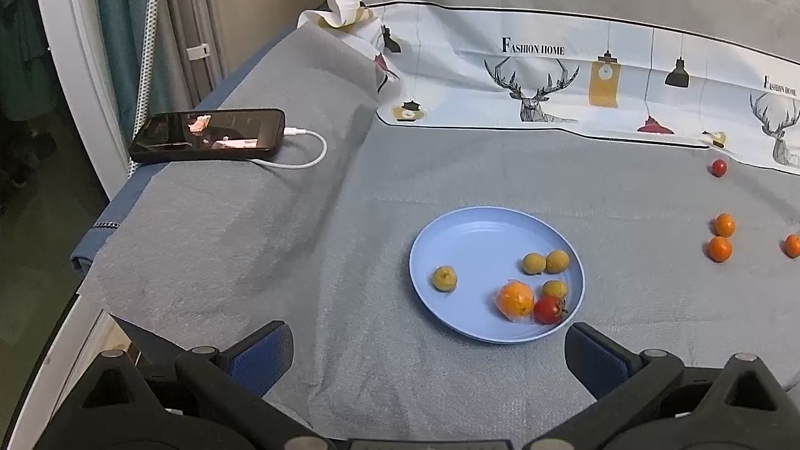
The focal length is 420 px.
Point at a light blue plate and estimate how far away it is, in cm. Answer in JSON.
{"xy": [486, 243], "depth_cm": 49.9}
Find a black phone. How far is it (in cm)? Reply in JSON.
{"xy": [197, 133], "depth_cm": 36.1}
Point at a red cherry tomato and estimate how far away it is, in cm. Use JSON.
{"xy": [548, 309], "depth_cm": 40.8}
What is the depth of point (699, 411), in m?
0.061
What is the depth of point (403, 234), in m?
0.509
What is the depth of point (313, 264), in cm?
44.1
